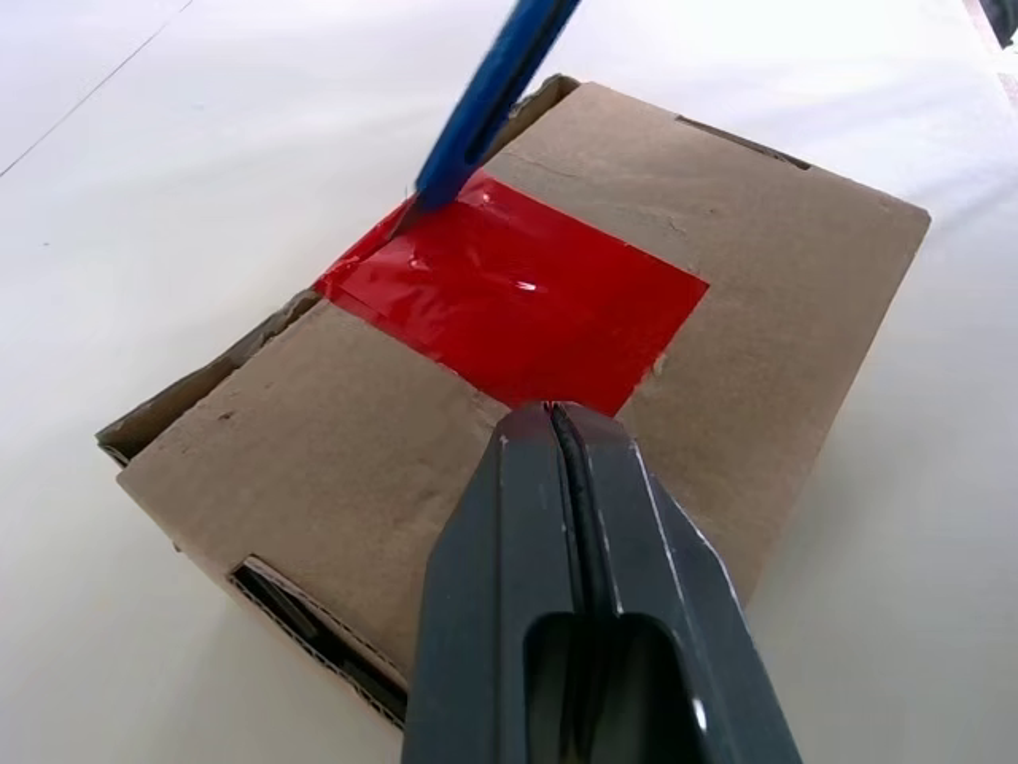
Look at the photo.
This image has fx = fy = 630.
Checking the box located at (303, 465) against the red tape located at (543, 309), the farther from the camera turns out to be the red tape.
The real-world distance between the box located at (303, 465) and the red tape located at (543, 309) is approximately two inches.
